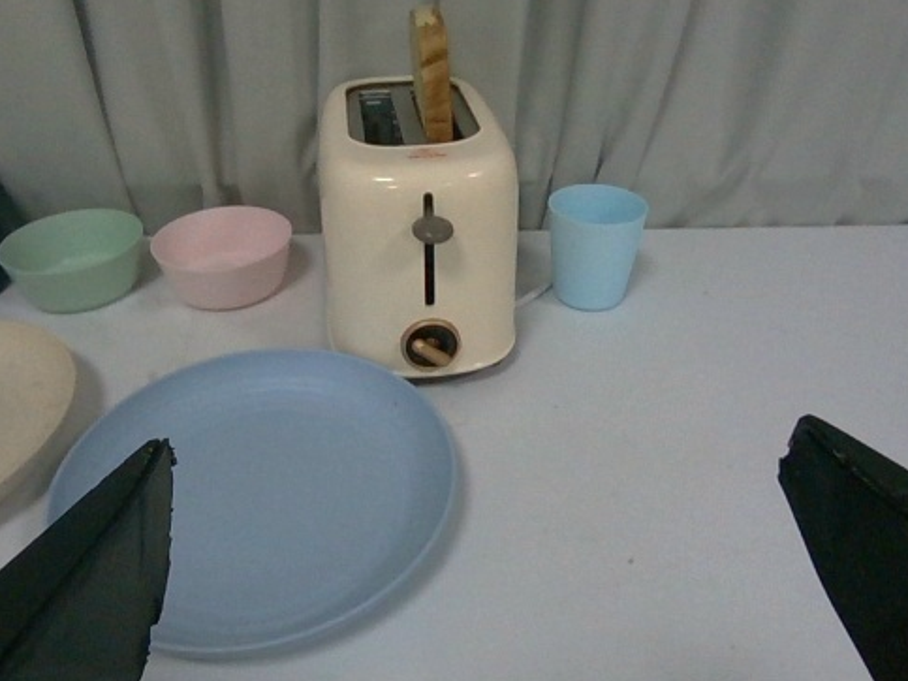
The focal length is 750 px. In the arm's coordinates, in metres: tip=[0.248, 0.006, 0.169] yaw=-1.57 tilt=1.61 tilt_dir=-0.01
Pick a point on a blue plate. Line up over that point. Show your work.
Blue plate: pixel (256, 493)
Going straight down, the gripper lands: below the picture
Offset right in the picture ≈ -0.092 m
Offset up in the picture ≈ 0.250 m
Picture right, in the arm's axes = (cos(yaw), sin(yaw)) = (cos(-1.57), sin(-1.57)) = (0.001, -1.000)
Picture up, in the arm's axes = (-sin(yaw), cos(yaw)) = (1.000, 0.001)
Move = offset right * picture right + offset up * picture up = -0.092 * (0.001, -1.000) + 0.250 * (1.000, 0.001) = (0.250, 0.092) m
New position = tip + move = (0.248, 0.006) + (0.250, 0.092) = (0.498, 0.098) m
Distance to move = sqrt(0.250^2 + 0.092^2) = 0.266 m
Lined up before the move (within 0.02 m)? 0.266 >= 0.02, so no
